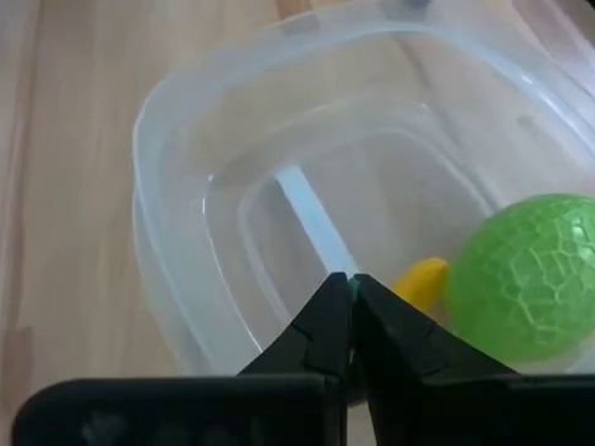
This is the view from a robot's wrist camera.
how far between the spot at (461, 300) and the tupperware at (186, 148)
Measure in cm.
roughly 14.7 cm
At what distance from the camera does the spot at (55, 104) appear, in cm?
Depth: 22.3 cm.
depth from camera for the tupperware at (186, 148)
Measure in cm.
Around 20.6 cm.
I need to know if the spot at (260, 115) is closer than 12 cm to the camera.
no
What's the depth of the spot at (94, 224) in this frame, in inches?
The camera is 7.4 in from the spot at (94, 224).
